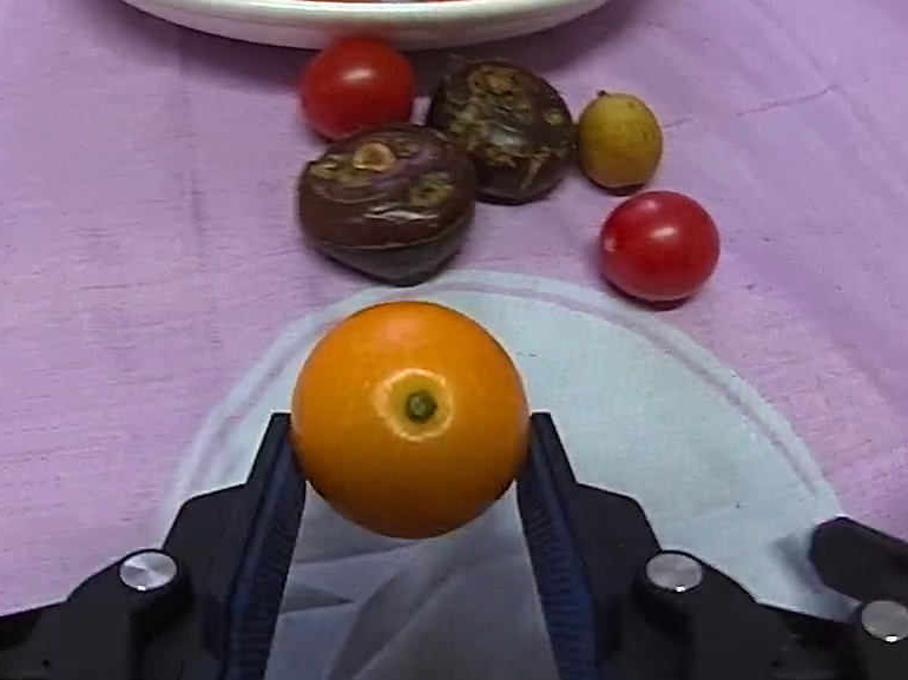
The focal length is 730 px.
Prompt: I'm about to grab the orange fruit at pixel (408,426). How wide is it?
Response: To grasp the orange fruit at pixel (408,426), the gripper must open about 35 mm.

